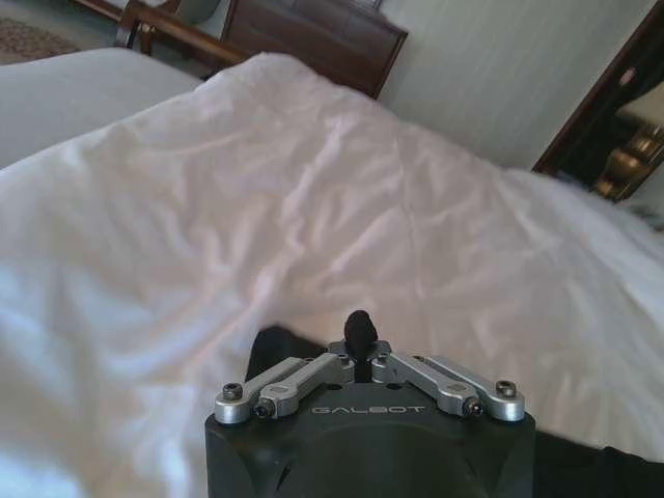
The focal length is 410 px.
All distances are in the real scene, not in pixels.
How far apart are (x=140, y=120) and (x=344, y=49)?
2.508 meters

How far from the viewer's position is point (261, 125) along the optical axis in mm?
785

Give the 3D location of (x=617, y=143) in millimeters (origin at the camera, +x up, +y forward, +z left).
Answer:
(877, 3204, -2237)

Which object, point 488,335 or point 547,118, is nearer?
point 488,335

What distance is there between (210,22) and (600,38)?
2.860 metres

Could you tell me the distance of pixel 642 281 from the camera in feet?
3.171

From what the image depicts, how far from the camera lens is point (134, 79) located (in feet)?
3.869

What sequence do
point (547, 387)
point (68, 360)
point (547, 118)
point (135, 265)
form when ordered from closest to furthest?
point (68, 360) → point (135, 265) → point (547, 387) → point (547, 118)

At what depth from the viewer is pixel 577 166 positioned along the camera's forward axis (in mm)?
3362

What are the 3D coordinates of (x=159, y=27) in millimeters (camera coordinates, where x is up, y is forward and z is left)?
(797, 1422, 613)

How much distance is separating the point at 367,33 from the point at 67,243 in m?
2.796

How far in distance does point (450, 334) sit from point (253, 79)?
83.1cm

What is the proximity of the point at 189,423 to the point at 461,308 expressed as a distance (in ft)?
1.288

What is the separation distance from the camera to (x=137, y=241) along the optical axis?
0.379 m

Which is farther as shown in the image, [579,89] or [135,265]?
[579,89]

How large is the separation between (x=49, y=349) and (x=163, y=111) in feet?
1.470

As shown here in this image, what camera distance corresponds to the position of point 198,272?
401mm

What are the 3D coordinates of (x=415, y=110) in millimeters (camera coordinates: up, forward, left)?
(1186, 3357, -668)

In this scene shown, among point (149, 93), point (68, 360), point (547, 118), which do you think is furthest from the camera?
point (547, 118)

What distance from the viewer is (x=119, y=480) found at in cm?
24.2

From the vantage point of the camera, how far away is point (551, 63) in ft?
10.249

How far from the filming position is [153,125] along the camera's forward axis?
56.0 cm

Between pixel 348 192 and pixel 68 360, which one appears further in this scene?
pixel 348 192
